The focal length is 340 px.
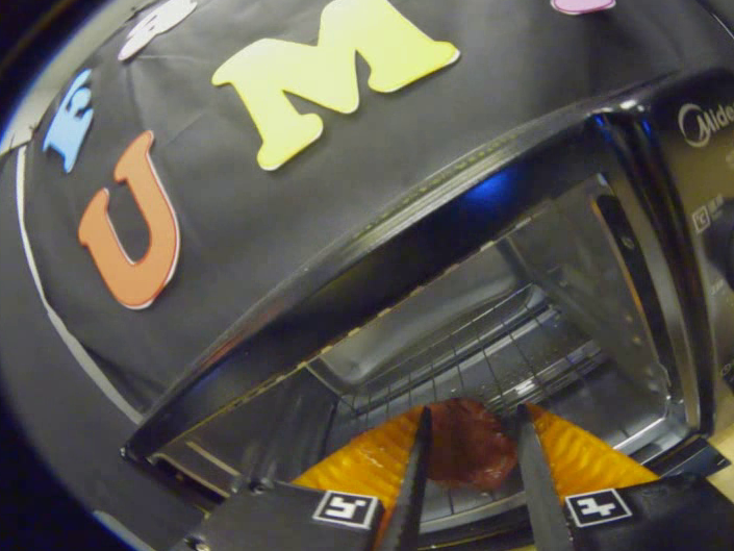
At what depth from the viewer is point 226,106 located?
0.471 m

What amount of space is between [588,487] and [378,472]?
6.6 centimetres

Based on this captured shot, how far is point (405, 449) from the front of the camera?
0.109 metres

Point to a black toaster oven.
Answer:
(530, 209)

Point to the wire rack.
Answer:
[478,355]

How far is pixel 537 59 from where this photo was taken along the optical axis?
370mm

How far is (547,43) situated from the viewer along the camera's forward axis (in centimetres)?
35.6

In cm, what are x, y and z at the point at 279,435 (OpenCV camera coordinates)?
(-8.2, 14.3, 23.7)

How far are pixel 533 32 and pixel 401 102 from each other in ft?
0.889

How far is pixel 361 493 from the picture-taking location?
0.079m

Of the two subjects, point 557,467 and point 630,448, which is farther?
point 630,448

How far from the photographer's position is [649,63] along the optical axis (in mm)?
319

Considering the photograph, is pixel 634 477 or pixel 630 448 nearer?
pixel 634 477

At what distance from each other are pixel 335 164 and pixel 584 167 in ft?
1.455

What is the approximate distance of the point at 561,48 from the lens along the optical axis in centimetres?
35.4

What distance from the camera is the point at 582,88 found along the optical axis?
36.9cm

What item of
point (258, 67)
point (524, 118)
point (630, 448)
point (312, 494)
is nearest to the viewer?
point (312, 494)

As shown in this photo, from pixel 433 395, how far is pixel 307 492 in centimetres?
20.1

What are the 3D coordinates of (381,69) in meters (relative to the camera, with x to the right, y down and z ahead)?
(-0.009, -0.359, 0.424)
